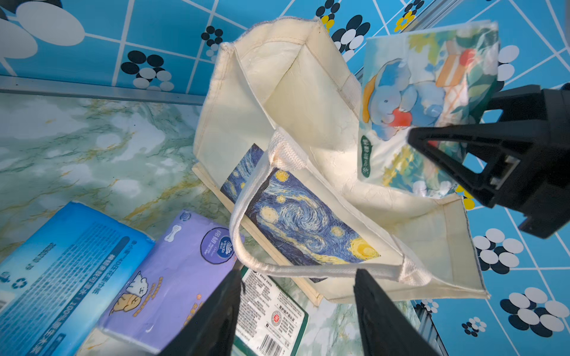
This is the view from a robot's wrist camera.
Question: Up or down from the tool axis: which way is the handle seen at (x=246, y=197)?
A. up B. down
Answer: B.

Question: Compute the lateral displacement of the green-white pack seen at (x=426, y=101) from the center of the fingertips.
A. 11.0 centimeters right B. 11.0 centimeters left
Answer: A.

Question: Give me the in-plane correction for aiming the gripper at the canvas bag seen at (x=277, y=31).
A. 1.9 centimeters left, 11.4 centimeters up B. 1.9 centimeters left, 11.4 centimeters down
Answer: A.

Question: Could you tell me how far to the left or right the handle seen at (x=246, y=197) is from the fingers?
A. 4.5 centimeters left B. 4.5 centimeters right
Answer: A.

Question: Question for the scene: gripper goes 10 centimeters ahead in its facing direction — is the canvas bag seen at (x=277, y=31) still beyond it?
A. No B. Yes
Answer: B.

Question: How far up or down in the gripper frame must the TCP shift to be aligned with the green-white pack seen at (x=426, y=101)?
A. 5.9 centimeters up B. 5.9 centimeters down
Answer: A.

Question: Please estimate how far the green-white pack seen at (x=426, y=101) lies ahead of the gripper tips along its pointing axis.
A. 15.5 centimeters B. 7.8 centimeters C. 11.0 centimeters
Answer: C.

